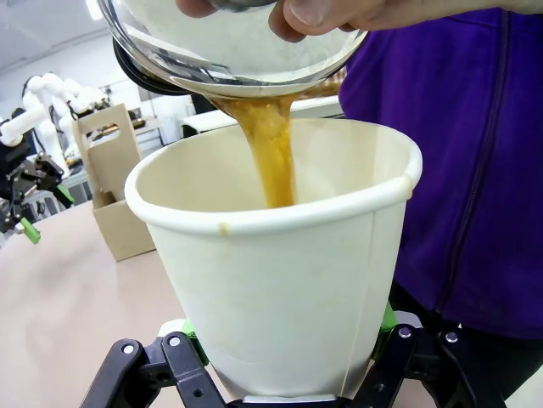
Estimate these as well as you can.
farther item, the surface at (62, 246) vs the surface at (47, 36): The surface at (47, 36)
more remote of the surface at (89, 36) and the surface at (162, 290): The surface at (89, 36)
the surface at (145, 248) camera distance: 453 millimetres
